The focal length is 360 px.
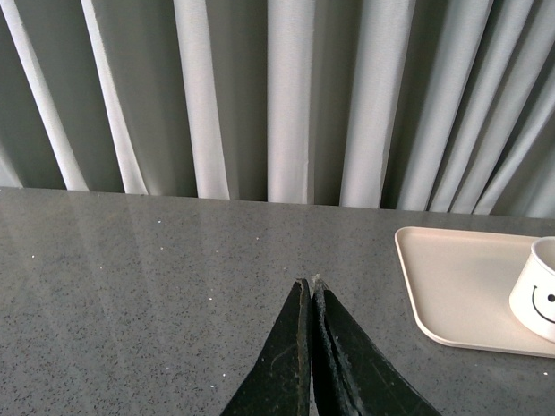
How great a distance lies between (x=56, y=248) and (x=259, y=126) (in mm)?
366

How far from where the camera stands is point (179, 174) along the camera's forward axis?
0.675 meters

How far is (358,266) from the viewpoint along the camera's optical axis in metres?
0.493

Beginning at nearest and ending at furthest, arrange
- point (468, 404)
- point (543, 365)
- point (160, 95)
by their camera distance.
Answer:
point (468, 404)
point (543, 365)
point (160, 95)

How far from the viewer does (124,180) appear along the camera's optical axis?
2.144ft

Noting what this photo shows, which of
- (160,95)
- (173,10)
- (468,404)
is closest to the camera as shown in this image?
(468,404)

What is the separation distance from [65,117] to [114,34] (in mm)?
180

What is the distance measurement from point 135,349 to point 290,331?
351 mm

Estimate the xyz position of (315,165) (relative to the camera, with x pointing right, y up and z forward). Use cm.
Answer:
(6.5, 7.2, 61.6)

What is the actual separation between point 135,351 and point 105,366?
3.1 cm

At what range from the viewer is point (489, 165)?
0.562 metres

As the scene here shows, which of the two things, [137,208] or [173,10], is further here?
[137,208]

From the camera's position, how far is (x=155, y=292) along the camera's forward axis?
44.0 centimetres

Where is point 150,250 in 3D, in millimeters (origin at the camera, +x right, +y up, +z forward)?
(-185, -62, 518)

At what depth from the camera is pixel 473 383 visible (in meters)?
0.343

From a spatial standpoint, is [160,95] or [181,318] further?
[160,95]

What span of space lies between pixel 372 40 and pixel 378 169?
0.201 m

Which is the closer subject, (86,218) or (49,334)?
(49,334)

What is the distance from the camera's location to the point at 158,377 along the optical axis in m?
0.340

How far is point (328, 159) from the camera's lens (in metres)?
0.625

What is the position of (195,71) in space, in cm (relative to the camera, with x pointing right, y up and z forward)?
(-11.9, 19.9, 52.1)

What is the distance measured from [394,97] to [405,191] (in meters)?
0.172

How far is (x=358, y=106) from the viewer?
21.73 inches
